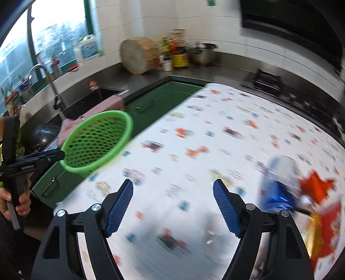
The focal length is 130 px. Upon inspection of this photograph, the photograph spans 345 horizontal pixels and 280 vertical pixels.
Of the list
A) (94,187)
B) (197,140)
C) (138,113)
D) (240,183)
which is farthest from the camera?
(138,113)

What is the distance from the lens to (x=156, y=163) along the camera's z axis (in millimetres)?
278

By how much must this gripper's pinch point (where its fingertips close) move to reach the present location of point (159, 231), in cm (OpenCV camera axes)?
(-2.2, 10.0, 5.2)

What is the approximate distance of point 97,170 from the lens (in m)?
0.278

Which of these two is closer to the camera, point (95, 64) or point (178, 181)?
point (178, 181)

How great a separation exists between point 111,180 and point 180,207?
6.14 inches

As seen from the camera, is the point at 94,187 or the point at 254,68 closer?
the point at 94,187

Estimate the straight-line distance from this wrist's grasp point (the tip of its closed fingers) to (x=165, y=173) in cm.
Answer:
13.1

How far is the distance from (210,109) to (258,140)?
0.602ft

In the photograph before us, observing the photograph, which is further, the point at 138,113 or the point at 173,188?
the point at 138,113

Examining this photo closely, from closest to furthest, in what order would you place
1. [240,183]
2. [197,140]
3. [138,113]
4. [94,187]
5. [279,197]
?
[279,197]
[240,183]
[94,187]
[197,140]
[138,113]

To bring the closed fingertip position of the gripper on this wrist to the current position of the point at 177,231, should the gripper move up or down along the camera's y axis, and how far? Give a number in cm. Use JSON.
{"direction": "down", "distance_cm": 9.8}

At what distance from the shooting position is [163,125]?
1.208ft

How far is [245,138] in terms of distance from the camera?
30.0cm

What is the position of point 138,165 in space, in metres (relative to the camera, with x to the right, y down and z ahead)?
(-0.073, 0.041, 0.279)

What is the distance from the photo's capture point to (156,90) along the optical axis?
29.18 inches

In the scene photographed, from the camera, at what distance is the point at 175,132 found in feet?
1.114

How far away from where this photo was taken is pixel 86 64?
0.706m

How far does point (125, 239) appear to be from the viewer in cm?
17.1

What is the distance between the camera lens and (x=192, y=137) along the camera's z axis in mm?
320

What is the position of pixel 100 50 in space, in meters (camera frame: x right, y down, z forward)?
(-0.582, -0.775, 0.741)

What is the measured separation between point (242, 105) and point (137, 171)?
0.407 m

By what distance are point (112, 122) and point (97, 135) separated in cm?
9.3

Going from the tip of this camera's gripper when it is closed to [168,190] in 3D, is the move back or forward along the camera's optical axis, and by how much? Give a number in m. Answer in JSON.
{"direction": "forward", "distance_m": 0.103}

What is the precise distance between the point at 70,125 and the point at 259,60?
1.308 m

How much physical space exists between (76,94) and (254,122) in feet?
3.541

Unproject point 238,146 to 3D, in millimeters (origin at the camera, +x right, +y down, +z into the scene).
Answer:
(157, -1, 285)
